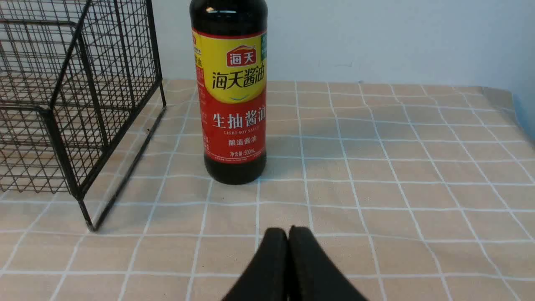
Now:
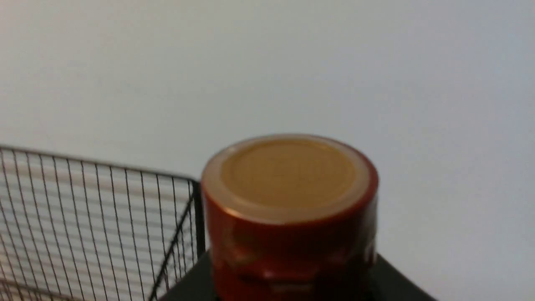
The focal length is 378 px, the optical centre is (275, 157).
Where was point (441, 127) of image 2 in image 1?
out of view
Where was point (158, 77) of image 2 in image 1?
out of view
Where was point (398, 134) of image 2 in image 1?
out of view
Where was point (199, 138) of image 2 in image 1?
out of view
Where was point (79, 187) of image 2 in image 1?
out of view
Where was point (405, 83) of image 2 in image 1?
out of view
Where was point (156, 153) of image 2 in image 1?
out of view
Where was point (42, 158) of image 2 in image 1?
out of view
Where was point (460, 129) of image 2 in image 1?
out of view
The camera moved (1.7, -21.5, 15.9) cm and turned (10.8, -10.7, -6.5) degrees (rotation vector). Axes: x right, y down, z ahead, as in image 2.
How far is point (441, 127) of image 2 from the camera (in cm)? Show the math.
Same point in image 1: out of view, so can't triangulate
Depth ≈ 30.7 cm
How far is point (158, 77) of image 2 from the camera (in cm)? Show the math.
Same point in image 1: out of view, so can't triangulate
Depth ≈ 34.0 cm
